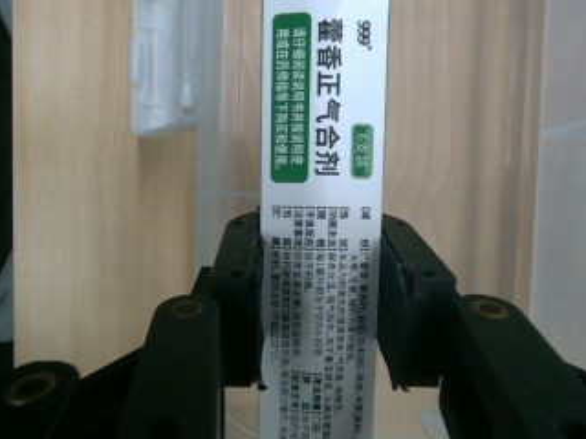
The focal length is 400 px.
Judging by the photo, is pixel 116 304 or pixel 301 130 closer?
pixel 301 130

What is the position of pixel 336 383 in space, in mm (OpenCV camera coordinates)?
(10, 39, 95)

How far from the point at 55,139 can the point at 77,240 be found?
0.199ft

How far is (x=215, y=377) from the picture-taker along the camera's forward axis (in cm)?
5.5

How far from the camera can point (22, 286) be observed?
0.231 meters

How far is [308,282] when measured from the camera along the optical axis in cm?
9.3

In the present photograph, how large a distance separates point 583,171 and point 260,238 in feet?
0.825

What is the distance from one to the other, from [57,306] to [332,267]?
8.24 inches

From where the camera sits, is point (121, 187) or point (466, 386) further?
point (121, 187)

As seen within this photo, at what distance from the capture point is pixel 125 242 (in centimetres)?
23.5

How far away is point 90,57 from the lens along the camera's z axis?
230mm

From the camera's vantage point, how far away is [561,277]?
0.255 m

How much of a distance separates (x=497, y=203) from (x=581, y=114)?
7.8 cm

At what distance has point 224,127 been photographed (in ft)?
0.776

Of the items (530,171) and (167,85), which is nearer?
(167,85)

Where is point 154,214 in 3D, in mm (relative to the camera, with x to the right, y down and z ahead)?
(-83, -3, 235)

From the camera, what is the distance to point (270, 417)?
3.76 inches

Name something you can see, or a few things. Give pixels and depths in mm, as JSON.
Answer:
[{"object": "medicine box", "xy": [323, 138], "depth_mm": 91}]
